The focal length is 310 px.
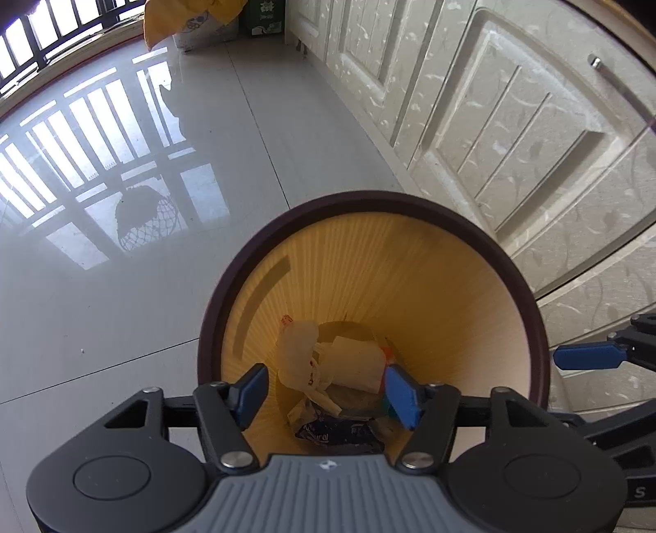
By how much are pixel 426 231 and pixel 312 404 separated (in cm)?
25.6

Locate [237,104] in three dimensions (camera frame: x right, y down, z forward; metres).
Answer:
(-0.222, -0.478, 0.618)

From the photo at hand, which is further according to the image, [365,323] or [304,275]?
[365,323]

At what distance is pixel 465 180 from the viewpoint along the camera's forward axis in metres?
0.355

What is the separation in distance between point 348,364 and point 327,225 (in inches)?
8.67

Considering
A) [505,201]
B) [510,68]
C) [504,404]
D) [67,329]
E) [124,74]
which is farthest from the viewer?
[124,74]

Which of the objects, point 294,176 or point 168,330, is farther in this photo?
point 294,176

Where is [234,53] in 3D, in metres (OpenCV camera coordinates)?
(-0.306, -0.809, 0.728)

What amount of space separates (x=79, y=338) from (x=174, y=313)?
0.653 feet

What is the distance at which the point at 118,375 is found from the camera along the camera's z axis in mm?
387

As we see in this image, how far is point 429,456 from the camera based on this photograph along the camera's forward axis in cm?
6.1

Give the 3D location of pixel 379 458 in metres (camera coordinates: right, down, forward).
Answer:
(0.011, 0.036, 0.061)

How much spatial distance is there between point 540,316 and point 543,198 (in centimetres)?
14.3

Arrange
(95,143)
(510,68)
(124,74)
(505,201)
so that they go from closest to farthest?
(510,68) → (505,201) → (95,143) → (124,74)

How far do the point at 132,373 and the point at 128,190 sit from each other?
0.377 meters

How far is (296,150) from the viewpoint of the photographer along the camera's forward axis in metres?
0.568

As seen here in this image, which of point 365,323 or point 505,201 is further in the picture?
point 365,323

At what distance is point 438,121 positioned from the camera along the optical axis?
35.4cm

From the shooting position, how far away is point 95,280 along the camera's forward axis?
0.436 metres

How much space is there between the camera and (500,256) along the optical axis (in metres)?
0.209

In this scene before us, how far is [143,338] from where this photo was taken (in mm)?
413

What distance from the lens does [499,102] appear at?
244 millimetres

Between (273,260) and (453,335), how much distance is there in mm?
194
